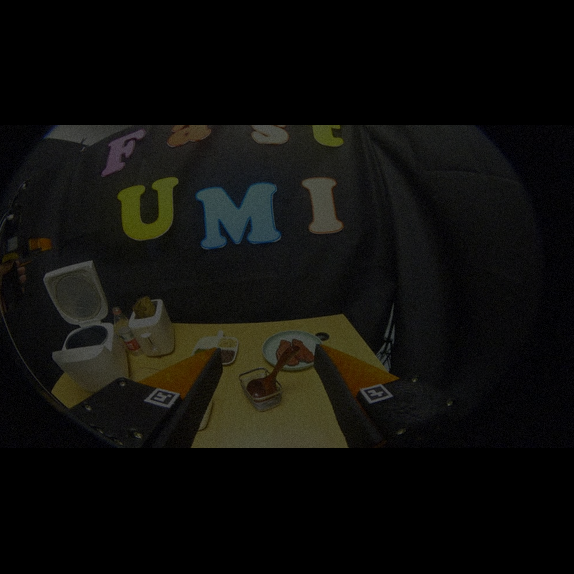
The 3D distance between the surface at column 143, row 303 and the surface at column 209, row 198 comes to 544 millimetres.
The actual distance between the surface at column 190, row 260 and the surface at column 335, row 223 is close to 673 millimetres.
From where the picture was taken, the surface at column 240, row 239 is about 733 millimetres away.
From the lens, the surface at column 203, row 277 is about 753 millimetres away.
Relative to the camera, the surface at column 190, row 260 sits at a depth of 719 millimetres.
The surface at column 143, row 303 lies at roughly 512 millimetres from the camera.
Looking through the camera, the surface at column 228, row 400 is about 390 millimetres away.
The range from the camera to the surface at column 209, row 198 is 647 millimetres.
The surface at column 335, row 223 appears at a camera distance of 781 millimetres.
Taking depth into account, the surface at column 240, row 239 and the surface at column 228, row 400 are 665 millimetres apart.
